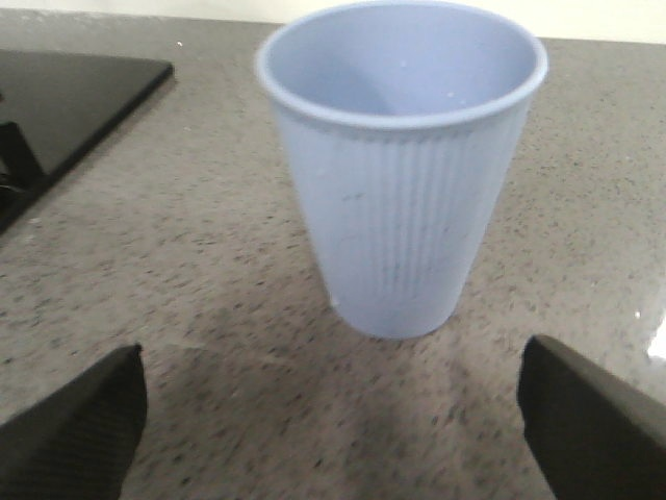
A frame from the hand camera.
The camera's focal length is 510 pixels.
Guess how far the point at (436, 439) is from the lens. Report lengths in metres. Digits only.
0.172
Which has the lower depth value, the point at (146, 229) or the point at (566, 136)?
point at (146, 229)
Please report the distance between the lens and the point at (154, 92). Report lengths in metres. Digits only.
0.366
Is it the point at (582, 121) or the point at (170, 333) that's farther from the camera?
point at (582, 121)
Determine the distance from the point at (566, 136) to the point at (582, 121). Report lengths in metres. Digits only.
0.022
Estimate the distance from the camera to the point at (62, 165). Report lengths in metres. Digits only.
0.293
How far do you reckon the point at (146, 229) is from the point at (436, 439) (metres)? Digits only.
0.172
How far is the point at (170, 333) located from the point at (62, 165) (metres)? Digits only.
0.146
